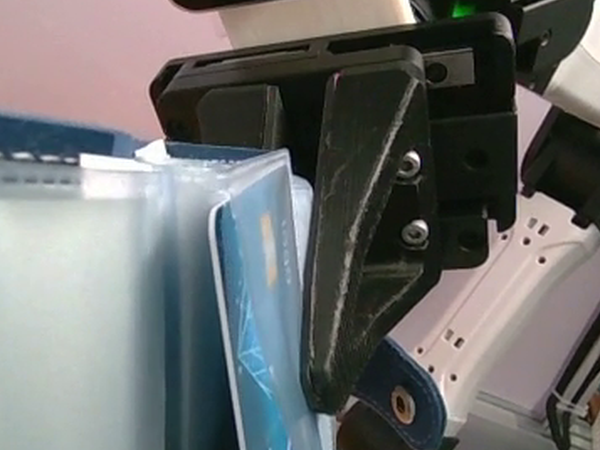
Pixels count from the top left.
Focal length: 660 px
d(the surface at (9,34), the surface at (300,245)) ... 77.0 centimeters
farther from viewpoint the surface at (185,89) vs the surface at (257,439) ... the surface at (185,89)
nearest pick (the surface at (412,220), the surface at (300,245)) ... the surface at (300,245)
